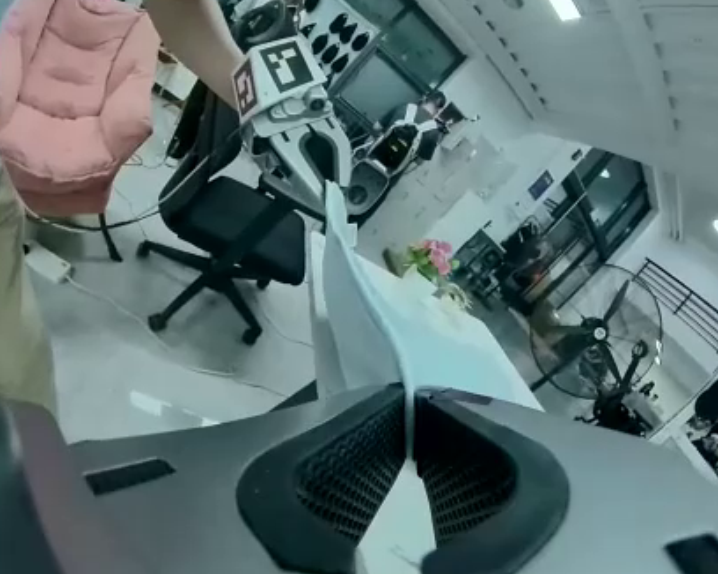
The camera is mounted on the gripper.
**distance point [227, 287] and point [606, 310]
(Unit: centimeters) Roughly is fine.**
191

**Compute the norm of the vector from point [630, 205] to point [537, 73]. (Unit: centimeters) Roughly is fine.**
451

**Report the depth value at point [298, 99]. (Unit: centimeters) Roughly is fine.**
26

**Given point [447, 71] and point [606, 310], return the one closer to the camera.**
point [606, 310]

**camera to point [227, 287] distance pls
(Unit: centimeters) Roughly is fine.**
110

